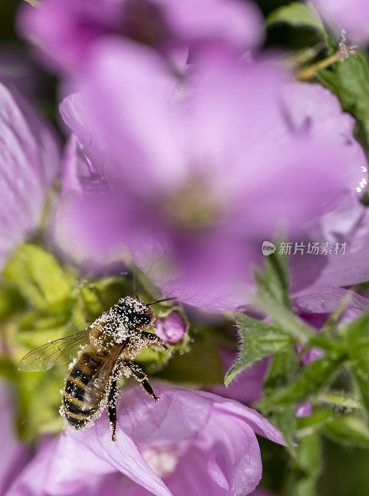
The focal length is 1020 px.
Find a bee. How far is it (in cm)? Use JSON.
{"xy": [99, 361], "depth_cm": 9.4}
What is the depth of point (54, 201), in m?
0.11
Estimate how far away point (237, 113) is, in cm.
8.6
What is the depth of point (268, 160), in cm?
8.7
